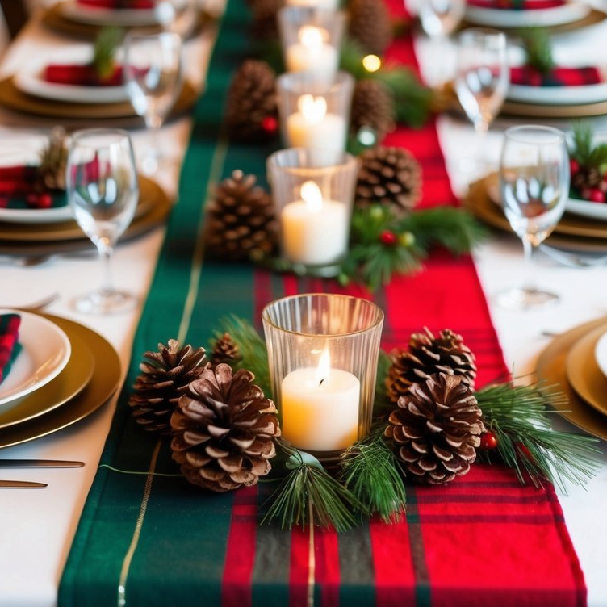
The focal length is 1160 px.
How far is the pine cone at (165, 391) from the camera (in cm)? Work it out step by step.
Edges: (189, 344), (143, 429)
True span: about 7.3 cm
Span in pixels = sqrt((189 - 143)^2 + (429 - 344)^2) = 97 px
Distance = focal length * true span / span in pixels = 1160 * 7.3 / 97 = 87.3 cm
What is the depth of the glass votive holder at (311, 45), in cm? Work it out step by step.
Edges: (315, 8), (315, 82)
True span: about 10.9 cm
Span in pixels = 82 - 8 = 74 px
Distance = focal length * true span / span in pixels = 1160 * 10.9 / 74 = 170.9 cm
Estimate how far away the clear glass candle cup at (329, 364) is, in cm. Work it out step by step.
Edges: (321, 293), (321, 455)
True span: about 11.7 cm
Span in pixels = 455 - 293 = 162 px
Distance = focal length * true span / span in pixels = 1160 * 11.7 / 162 = 83.8 cm
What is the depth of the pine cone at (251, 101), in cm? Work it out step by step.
Edges: (248, 59), (253, 143)
True span: about 11.7 cm
Span in pixels = sqrt((253 - 248)^2 + (143 - 59)^2) = 84 px
Distance = focal length * true span / span in pixels = 1160 * 11.7 / 84 = 161.6 cm
